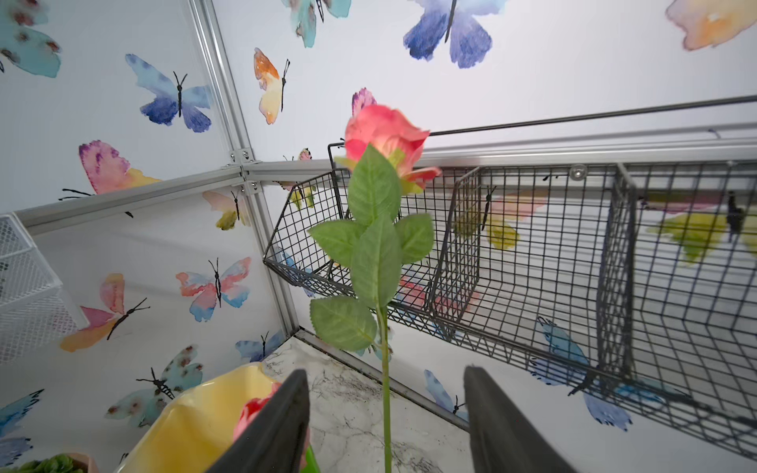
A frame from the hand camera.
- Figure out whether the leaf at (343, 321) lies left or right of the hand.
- I'd say left.
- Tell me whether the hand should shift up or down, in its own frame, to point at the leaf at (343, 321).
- Go down.
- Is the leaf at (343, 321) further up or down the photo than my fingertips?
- The leaf at (343, 321) is further up in the photo.
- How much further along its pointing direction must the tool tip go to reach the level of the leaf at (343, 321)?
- That'd be 7.3cm.
